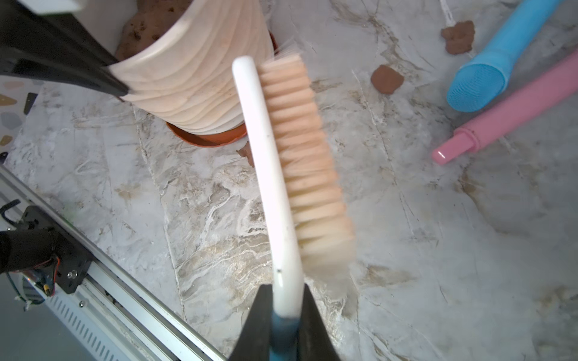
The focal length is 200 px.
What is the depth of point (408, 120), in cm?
26.8
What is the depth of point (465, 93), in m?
0.231
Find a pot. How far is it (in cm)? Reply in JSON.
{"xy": [200, 87], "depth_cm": 20.2}
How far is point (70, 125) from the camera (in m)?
0.425
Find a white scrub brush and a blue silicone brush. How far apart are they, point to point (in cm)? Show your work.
White scrub brush: at (275, 174), depth ≈ 6.8 cm
Blue silicone brush: at (488, 72), depth ≈ 21.4 cm
Offset in the image plane ≈ 24.3 cm
Depth offset = 21.4 − 6.8 = 14.6 cm
Total distance = √(offset in the image plane² + depth offset²) = √(24.3² + 14.6²) = 28.3 cm
